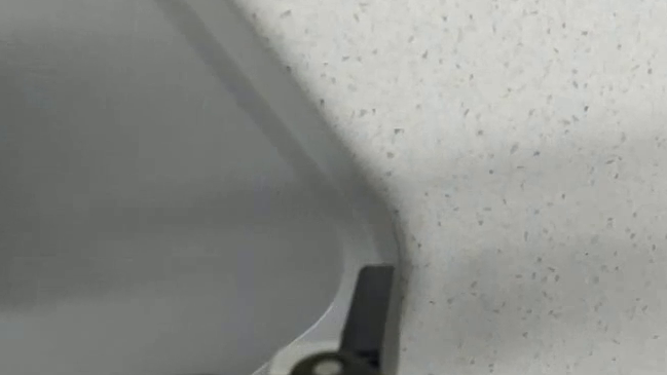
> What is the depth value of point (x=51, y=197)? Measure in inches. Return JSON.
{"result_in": 11.0}
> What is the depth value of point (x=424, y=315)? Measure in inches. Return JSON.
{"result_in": 13.1}
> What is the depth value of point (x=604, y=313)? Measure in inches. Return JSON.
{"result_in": 14.0}
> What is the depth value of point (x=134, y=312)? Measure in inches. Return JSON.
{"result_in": 11.8}
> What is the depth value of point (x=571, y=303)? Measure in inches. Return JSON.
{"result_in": 13.7}
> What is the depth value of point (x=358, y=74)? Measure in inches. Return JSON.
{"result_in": 11.6}
